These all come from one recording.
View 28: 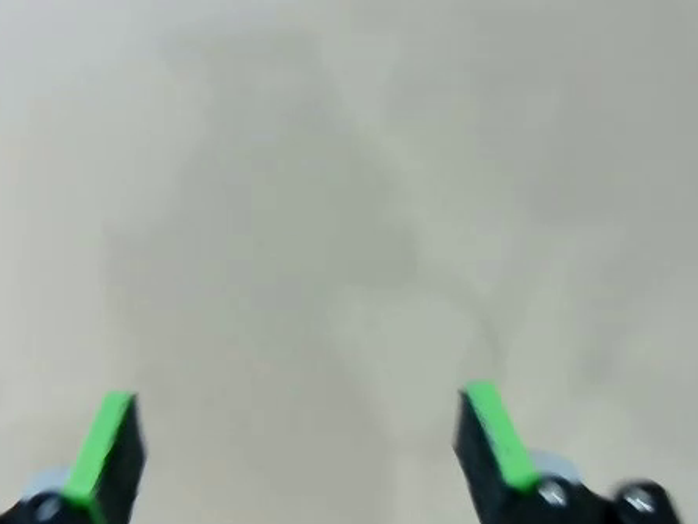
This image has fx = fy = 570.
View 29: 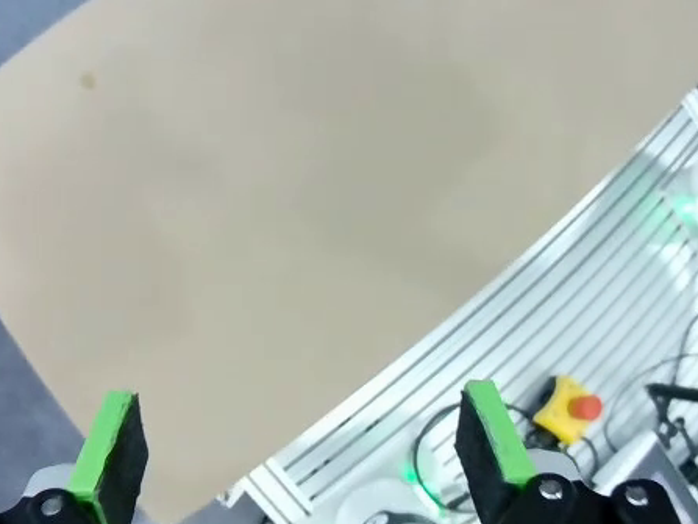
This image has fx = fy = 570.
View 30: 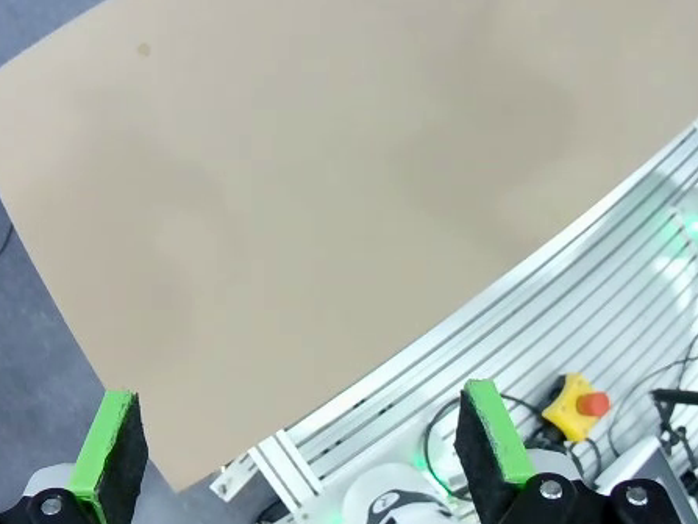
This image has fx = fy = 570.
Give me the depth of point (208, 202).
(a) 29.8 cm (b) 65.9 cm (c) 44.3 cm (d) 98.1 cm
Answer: b
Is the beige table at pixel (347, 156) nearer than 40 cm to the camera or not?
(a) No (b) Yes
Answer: a
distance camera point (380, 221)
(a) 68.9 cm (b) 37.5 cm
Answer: a
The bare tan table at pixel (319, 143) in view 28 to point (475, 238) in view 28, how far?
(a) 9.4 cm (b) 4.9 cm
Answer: a
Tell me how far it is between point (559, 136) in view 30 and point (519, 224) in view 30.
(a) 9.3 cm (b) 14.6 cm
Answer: b
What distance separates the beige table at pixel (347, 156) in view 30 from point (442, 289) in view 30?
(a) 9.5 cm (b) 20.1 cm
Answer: b
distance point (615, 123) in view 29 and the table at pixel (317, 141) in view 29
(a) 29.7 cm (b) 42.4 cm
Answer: b
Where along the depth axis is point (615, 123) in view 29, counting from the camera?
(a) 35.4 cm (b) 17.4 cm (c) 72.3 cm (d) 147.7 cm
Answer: c
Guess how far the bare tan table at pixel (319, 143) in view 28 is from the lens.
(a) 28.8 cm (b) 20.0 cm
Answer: a
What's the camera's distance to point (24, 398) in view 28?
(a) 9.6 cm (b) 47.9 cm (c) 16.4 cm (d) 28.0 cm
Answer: d
